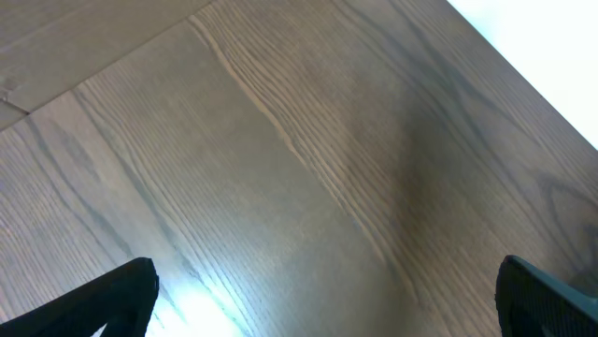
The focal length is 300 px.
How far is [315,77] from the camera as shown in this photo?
0.448 meters

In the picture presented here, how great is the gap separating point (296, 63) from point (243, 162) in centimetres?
16.9

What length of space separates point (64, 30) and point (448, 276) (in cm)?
64.2

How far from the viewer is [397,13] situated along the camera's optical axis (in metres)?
0.482

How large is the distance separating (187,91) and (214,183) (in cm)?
13.9

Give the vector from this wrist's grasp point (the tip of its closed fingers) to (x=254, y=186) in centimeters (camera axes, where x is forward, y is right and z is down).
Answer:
(31.0, -6.1, -1.0)

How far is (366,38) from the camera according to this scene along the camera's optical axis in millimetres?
468

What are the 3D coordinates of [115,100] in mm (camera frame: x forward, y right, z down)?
(420, -259, -95)

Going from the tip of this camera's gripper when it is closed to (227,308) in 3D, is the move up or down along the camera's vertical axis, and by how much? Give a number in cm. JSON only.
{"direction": "down", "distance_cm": 13.7}

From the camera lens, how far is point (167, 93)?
0.427 meters

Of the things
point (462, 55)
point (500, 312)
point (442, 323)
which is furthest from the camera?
point (462, 55)

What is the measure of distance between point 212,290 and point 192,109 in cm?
24.3

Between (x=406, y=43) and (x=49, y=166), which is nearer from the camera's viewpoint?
(x=49, y=166)

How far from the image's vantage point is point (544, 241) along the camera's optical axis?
16.31 inches

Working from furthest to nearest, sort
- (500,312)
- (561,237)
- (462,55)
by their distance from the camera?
(462,55) → (561,237) → (500,312)

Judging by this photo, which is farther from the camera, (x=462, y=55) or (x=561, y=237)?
(x=462, y=55)

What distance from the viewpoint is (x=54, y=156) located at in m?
0.398

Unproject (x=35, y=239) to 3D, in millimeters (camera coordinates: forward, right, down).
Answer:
(374, -330, 87)

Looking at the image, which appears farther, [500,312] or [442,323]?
[442,323]

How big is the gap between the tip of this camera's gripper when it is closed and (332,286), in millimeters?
314

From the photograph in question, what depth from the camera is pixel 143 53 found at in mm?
439

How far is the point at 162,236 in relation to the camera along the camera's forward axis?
0.384 m

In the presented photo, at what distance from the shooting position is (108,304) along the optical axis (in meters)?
0.078

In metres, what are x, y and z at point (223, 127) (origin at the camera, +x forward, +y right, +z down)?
(0.421, -0.107, -0.057)

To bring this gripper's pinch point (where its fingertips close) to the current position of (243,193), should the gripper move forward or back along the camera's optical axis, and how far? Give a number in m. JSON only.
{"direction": "forward", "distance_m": 0.308}

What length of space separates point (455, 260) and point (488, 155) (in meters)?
0.160

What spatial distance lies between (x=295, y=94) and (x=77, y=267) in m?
0.360
